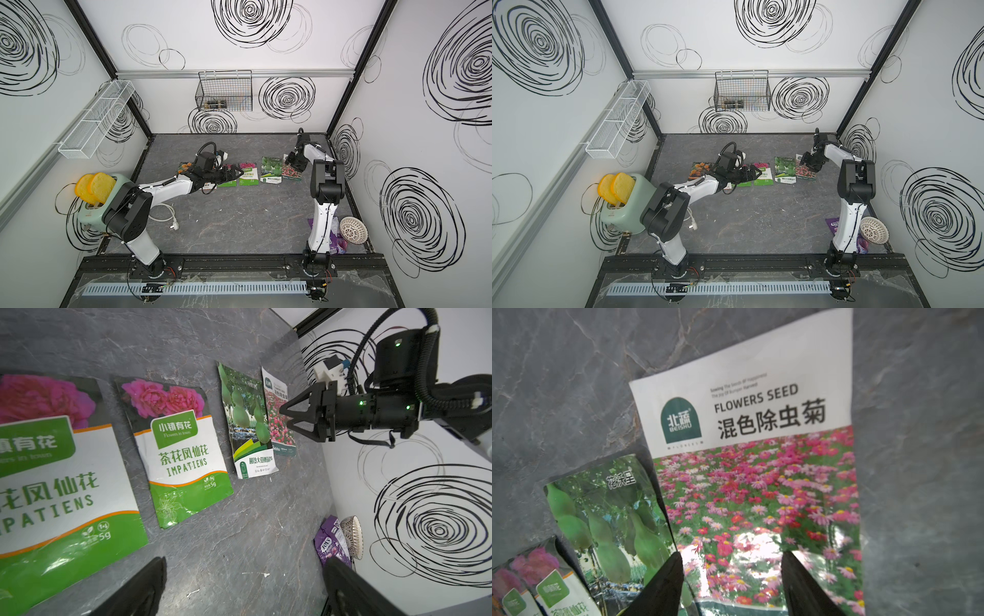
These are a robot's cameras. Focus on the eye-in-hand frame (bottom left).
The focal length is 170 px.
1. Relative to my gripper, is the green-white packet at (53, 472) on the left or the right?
left
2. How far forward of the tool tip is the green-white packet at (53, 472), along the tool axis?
~0.046 metres
